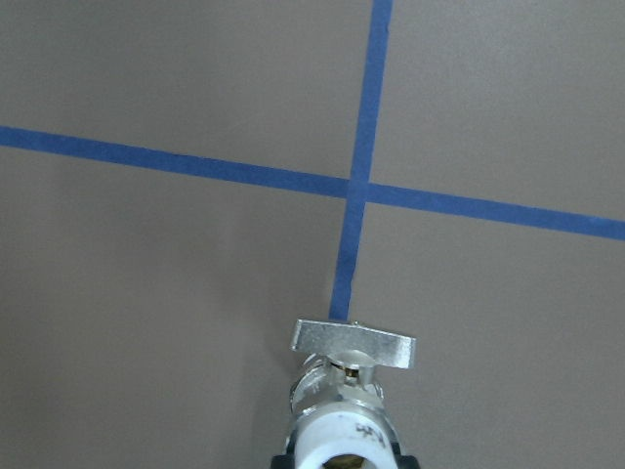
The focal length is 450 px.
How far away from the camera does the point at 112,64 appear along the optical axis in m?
0.230

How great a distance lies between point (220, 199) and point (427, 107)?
0.382ft

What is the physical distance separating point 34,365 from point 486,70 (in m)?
0.281

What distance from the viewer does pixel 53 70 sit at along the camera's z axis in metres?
0.230

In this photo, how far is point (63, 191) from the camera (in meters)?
0.233

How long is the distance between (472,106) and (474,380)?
144mm

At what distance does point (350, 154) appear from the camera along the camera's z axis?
0.766 ft

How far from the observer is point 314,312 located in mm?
238

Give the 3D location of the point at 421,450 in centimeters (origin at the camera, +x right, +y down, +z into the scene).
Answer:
(5.8, 11.5, 24.2)

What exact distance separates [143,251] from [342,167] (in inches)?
4.41

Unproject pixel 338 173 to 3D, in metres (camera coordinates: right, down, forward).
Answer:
(0.013, -0.032, 0.234)

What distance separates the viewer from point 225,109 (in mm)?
232

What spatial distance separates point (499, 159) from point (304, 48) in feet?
0.378

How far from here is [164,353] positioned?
0.238m

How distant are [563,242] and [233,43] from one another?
199 millimetres

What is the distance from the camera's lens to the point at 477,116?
23.3 cm

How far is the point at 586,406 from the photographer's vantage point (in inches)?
9.50

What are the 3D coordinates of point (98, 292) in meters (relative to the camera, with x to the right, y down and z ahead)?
(-0.112, 0.029, 0.236)
